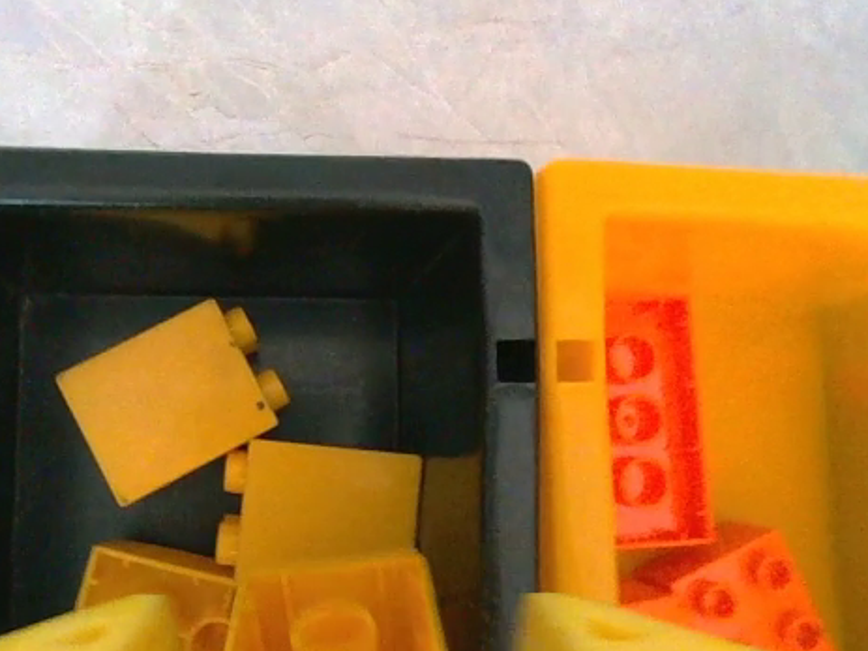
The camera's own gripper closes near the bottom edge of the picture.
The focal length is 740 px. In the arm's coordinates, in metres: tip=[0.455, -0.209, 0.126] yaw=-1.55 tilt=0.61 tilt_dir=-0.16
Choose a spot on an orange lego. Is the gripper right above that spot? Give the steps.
Orange lego: pixel (160, 404)
Spot straight below the gripper: (316, 583)
Offset right in the picture ~ -0.031 m
Offset up in the picture ~ 0.034 m
Picture right, in the arm's axes = (cos(yaw), sin(yaw)) = (cos(-1.55), sin(-1.55)) = (0.021, -1.000)
Picture up, in the arm's axes = (-sin(yaw), cos(yaw)) = (1.000, 0.021)
Move = offset right * picture right + offset up * picture up = -0.031 * (0.021, -1.000) + 0.034 * (1.000, 0.021) = (0.033, 0.032) m
Target = tip + move = (0.455, -0.209) + (0.033, 0.032) = (0.488, -0.177) m
Distance to move = sqrt(0.033**2 + 0.032**2) = 0.046 m
Lined up (within 0.02 m)? 0.046 >= 0.02, so no
